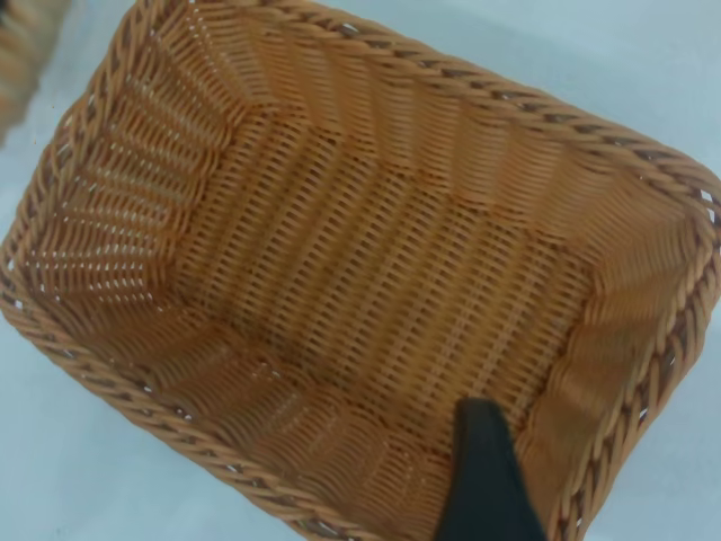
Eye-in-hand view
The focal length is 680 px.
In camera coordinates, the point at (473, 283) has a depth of 355 millimetres.
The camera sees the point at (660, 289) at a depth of 275 millimetres.
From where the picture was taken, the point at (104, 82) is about 328 millimetres away.
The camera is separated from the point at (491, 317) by 348 millimetres.
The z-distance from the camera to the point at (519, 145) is 302 millimetres.
